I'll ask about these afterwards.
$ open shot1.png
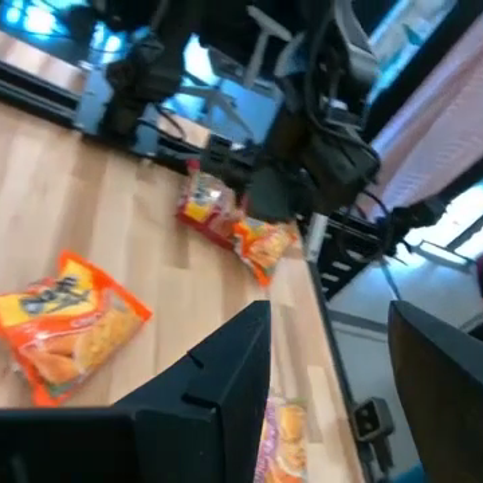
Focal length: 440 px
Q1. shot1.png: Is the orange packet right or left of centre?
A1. left

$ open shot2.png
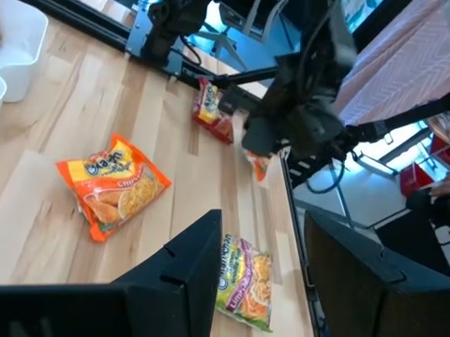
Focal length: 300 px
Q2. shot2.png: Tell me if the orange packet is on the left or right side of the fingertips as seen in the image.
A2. left

